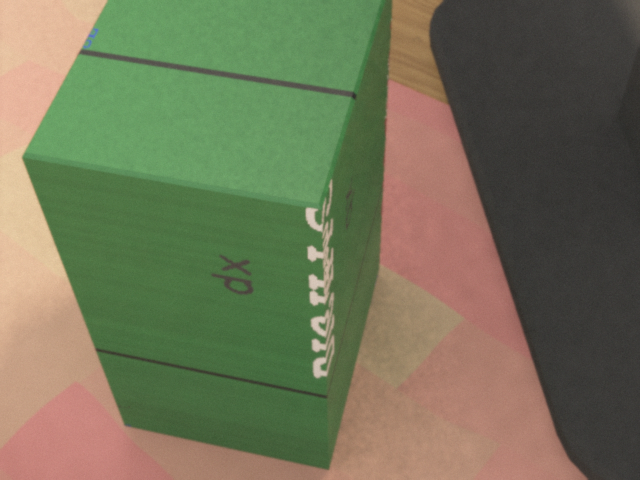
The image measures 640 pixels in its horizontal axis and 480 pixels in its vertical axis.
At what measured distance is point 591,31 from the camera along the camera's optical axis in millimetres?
391

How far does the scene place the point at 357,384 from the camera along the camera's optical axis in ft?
1.029

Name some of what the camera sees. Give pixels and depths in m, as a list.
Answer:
- box (223, 211): 0.206 m

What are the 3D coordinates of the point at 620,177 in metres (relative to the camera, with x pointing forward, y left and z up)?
(0.347, -0.103, 0.021)

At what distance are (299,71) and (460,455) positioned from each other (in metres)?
0.135

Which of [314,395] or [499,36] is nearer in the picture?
[314,395]

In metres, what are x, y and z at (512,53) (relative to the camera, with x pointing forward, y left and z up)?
(0.385, -0.073, 0.071)

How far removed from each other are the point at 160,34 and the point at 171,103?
0.022 meters

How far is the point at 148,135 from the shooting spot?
0.210m

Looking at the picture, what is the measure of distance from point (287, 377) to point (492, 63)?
0.177 metres

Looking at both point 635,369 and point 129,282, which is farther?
point 635,369

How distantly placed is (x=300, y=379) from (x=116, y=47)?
0.093 metres

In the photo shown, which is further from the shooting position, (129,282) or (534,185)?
(534,185)

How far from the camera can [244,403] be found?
274 millimetres

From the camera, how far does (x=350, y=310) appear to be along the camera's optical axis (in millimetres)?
277

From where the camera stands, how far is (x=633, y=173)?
1.143 ft

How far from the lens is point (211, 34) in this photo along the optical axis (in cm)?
22.8

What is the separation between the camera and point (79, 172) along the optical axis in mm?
207
